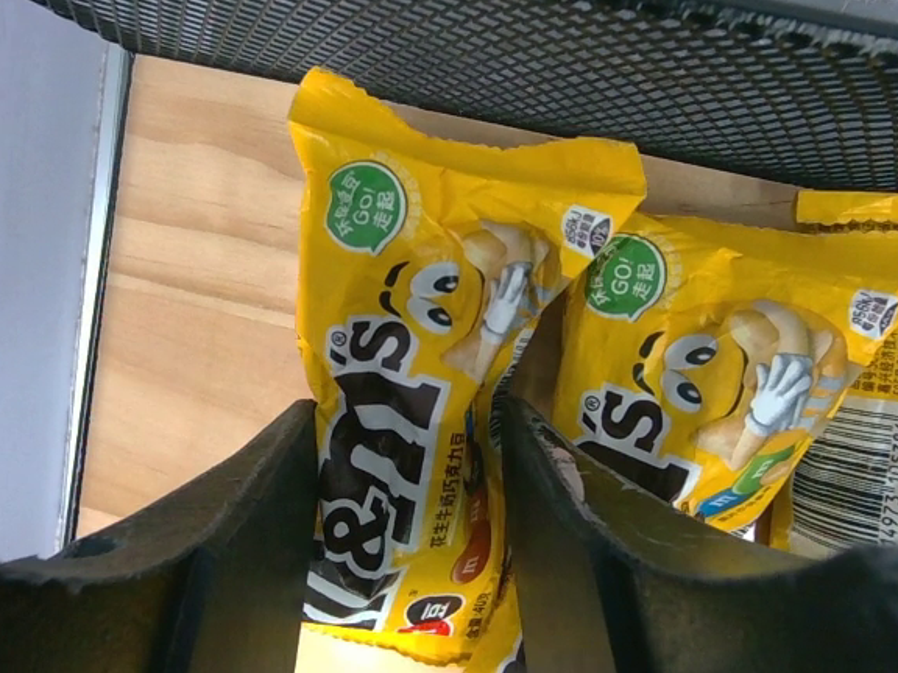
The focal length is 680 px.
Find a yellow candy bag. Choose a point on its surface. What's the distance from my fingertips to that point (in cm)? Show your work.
Where the fingertips would meet: at (408, 410), depth ≈ 14.9 cm
Yellow candy bag: at (454, 229), depth ≈ 11.7 cm
Forward = object depth − fingertip depth = 11.7 − 14.9 = -3.2 cm
Right of the fingertips ≈ 0.8 cm
Down from the fingertips ≈ -3.5 cm
Straight-line distance = √(forward² + right² + down²) = √((-3.2)² + 0.8² + (-3.5)²) = 4.8 cm
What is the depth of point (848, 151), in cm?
11.3
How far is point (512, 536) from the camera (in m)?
0.129
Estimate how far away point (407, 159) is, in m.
0.116
